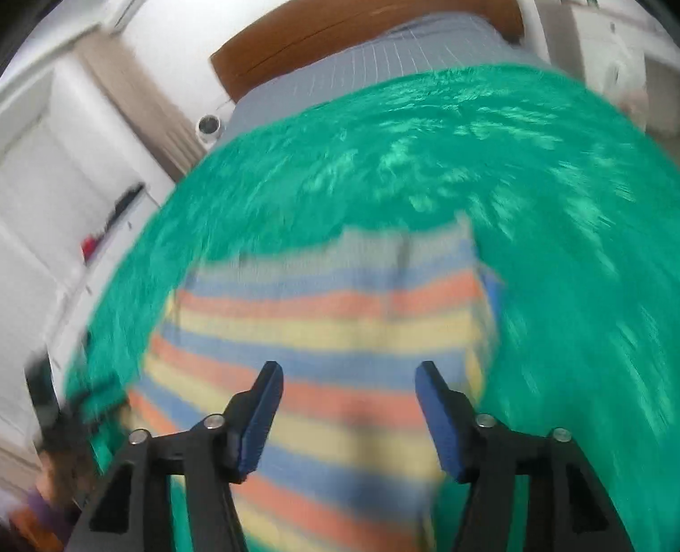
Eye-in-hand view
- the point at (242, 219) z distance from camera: 18 in
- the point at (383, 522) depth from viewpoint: 5 in
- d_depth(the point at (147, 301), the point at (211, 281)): 4 in
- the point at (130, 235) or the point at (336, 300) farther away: The point at (130, 235)
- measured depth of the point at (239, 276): 14 in
